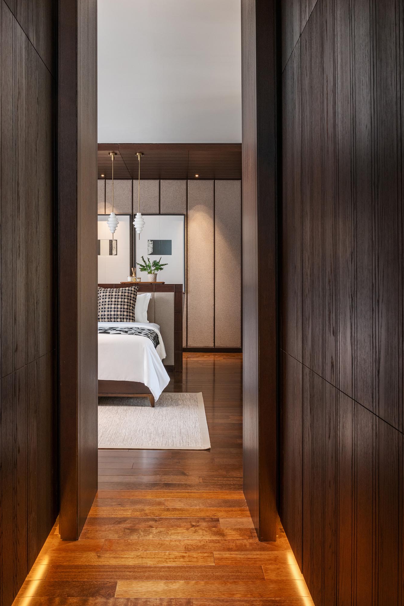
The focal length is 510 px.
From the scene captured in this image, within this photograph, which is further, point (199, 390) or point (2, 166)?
point (199, 390)

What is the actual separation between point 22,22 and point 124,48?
2250mm

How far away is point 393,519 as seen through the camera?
3.52ft

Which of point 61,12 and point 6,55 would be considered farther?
point 61,12

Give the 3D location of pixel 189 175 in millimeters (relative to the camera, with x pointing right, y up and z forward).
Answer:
(-192, 1917, 7550)

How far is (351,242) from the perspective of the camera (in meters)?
1.31

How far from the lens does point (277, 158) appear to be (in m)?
2.31

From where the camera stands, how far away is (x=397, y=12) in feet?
3.23

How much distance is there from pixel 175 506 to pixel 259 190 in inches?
62.9

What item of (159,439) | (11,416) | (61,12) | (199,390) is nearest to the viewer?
(11,416)

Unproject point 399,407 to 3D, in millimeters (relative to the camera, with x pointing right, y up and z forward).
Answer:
(392, -206, 1029)

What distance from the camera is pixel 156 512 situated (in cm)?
253

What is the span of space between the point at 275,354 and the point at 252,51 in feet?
4.71

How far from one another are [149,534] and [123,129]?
15.5 feet

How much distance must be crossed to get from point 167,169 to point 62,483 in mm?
5525

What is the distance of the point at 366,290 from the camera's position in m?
1.20

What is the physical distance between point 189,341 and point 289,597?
19.8 ft

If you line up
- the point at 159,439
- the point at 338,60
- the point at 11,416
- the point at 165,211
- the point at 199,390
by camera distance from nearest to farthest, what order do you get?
the point at 338,60
the point at 11,416
the point at 159,439
the point at 199,390
the point at 165,211

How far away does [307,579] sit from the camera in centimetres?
187

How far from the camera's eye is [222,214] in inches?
308

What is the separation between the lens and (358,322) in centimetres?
127

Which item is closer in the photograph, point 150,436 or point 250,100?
point 250,100

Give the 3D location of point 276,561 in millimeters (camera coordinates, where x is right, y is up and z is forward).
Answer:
(300, -1036, 2123)
